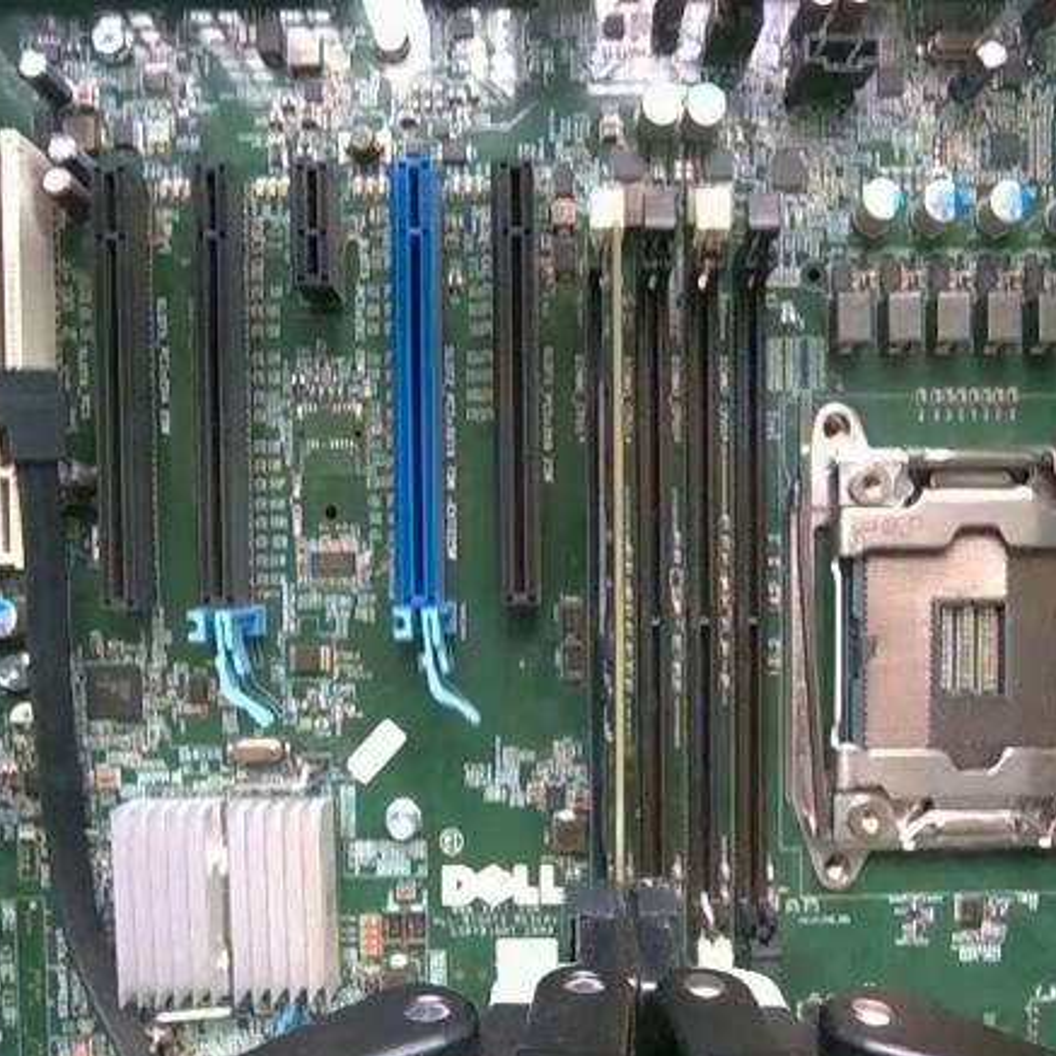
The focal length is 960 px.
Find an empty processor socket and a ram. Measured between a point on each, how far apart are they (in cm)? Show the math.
Empty processor socket: at (970, 641), depth ≈ 20.1 cm
Ram: at (619, 556), depth ≈ 19.6 cm
Gap in the image plane ≈ 7.7 cm
Depth gap = 20.1 - 19.6 = 0.5 cm
Distance = √(gap in the image plane² + depth gap²) = √(7.7² + 0.5²) = 7.7 cm
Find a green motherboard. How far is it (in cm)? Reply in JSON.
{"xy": [341, 484], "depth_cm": 20.0}
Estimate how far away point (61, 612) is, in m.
0.192
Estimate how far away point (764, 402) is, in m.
0.198
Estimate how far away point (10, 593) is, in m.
0.196
